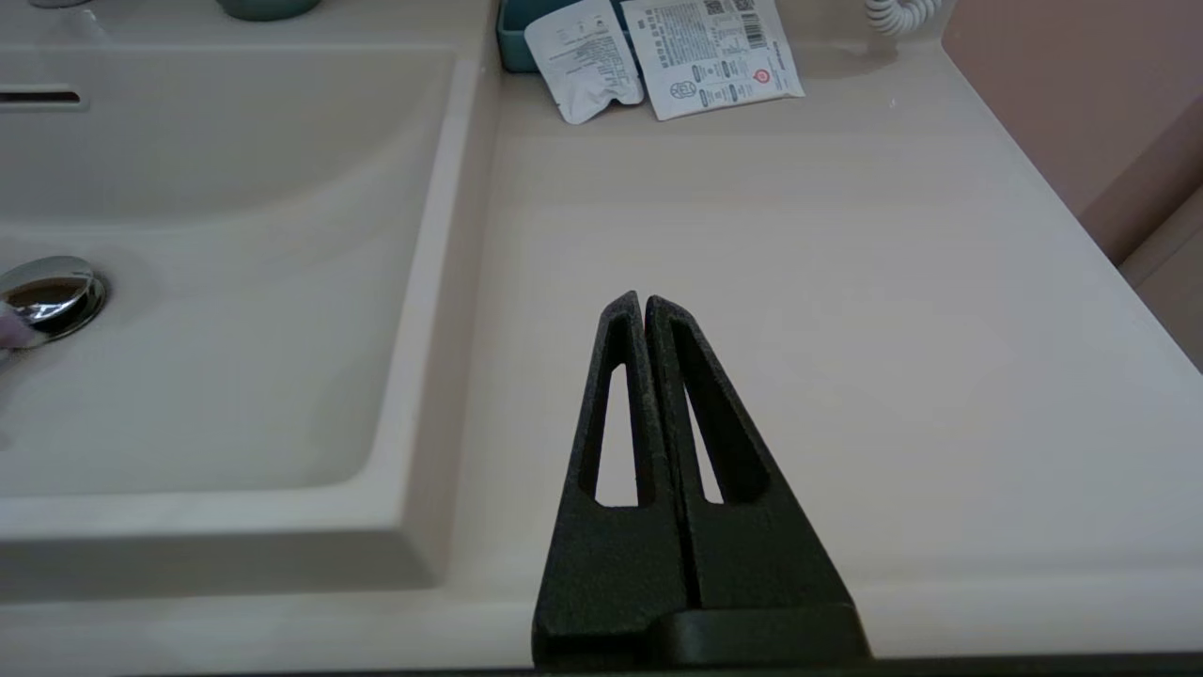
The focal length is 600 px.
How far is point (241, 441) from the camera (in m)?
0.333
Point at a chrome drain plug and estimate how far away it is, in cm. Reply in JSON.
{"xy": [52, 290], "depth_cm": 39.8}
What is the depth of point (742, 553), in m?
0.074
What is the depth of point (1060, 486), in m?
0.267
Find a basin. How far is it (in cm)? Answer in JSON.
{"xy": [236, 165], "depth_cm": 42.9}
